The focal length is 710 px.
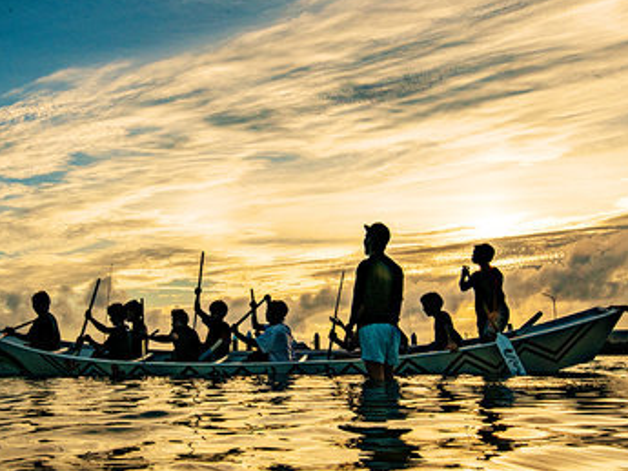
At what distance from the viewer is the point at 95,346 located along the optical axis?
19954 millimetres

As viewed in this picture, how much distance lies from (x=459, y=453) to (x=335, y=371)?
12.1 metres

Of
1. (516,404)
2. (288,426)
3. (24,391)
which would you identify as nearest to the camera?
(288,426)

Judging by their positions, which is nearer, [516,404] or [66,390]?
[516,404]

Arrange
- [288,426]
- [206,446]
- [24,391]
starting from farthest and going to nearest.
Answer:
[24,391] > [288,426] > [206,446]

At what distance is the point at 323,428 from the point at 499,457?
2183 millimetres

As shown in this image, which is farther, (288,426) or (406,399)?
(406,399)

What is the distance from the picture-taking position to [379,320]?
398 inches

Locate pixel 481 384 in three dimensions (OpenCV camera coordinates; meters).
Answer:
(3.00, 2.72, 12.90)

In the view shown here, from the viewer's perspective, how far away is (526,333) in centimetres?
1525

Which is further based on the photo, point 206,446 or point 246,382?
point 246,382

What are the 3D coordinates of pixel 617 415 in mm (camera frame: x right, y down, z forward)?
(3012, 1810, 7212)

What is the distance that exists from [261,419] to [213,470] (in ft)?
10.9

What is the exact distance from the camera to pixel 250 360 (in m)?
16.5

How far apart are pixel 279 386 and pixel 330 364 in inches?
127

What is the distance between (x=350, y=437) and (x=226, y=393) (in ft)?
21.5

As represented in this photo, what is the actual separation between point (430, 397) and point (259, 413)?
112 inches

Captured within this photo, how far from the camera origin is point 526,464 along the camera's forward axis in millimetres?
4146

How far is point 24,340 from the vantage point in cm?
1980

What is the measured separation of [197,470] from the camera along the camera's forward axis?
13.6 ft

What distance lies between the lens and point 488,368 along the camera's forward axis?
15304mm

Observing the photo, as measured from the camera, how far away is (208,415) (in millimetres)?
7932

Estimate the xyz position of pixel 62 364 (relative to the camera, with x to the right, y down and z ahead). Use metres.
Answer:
(-6.85, 3.55, 18.76)
